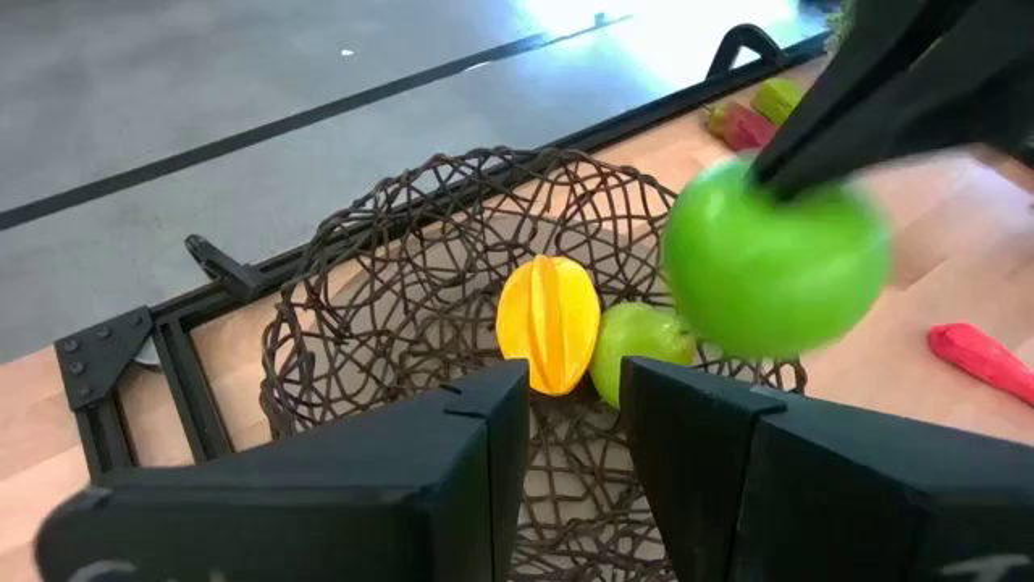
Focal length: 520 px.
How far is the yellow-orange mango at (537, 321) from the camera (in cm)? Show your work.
Real span ≈ 7.4 cm
Opposite edges: (496, 311), (596, 336)
Apparent span = √((596 - 496)² + (336 - 311)²) = 103 px
Depth = focal length × real span / apparent span = 520 × 7.4 / 103 = 37.4 cm
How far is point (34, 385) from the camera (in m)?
0.354
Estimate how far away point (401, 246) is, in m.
0.412
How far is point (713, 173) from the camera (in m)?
0.213
